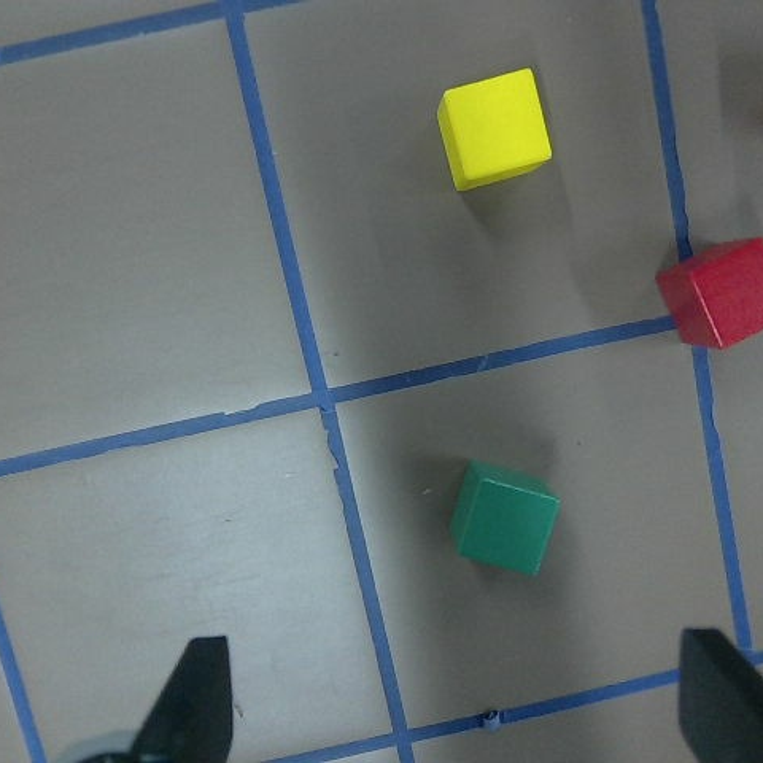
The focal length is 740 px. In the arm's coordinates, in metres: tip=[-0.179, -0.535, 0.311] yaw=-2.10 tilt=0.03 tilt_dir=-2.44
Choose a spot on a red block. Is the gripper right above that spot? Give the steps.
Red block: at (725, 294)
Spot straight below the gripper: (397, 417)
Gap right in the image ≈ 0.186 m
Gap up in the image ≈ 0.076 m
Image right, in the arm's axes = (cos(yaw), sin(yaw)) = (cos(-2.10), sin(-2.10)) = (-0.505, -0.863)
Image up, in the arm's axes = (-sin(yaw), cos(yaw)) = (0.863, -0.505)
Move = gap right · image right + gap up · image up = 0.186 · (-0.505, -0.863) + 0.076 · (0.863, -0.505) = (-0.028, -0.199) m
New position = tip + move = (-0.179, -0.535) + (-0.028, -0.199) = (-0.207, -0.734) m
Distance to move = √((-0.028)² + (-0.199)²) = 0.201 m
Lined up (within 0.02 m)? 0.201 ≥ 0.02, so no
